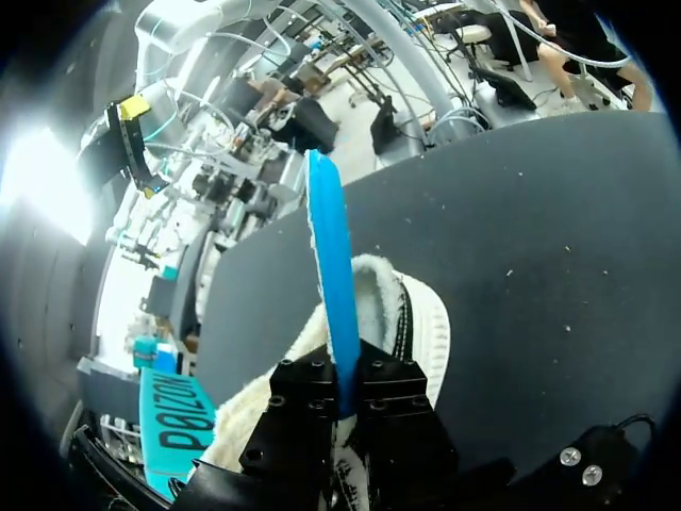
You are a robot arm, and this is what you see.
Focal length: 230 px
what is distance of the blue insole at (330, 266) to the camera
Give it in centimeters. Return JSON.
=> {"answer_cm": 8.3}
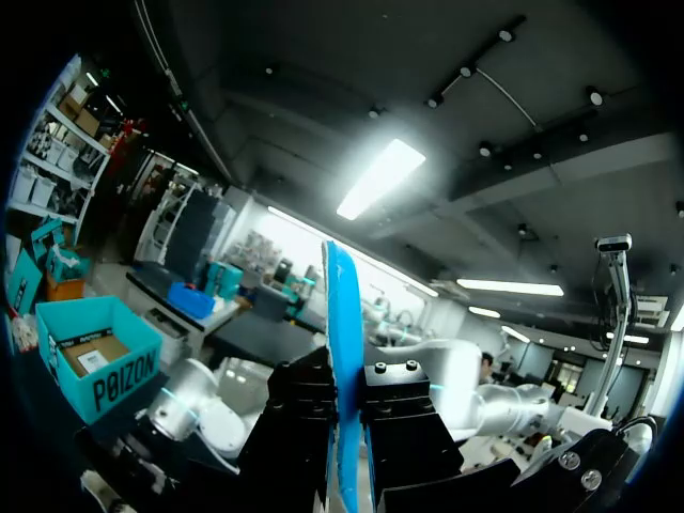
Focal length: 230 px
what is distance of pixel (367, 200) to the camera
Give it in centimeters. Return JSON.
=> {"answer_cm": 305.0}
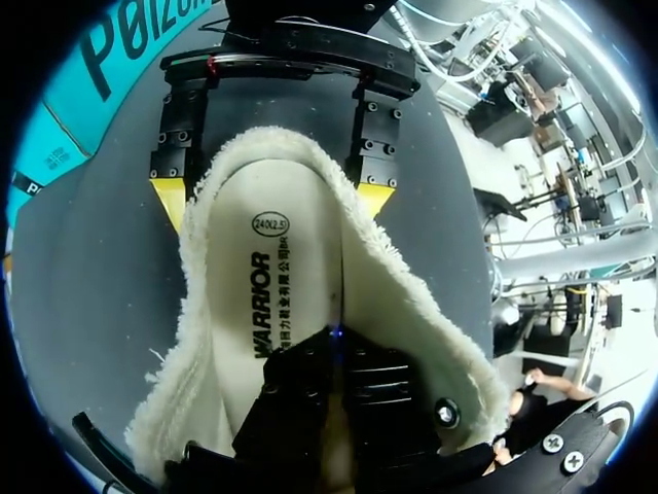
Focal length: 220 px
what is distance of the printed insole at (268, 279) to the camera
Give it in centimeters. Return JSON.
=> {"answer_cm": 9.3}
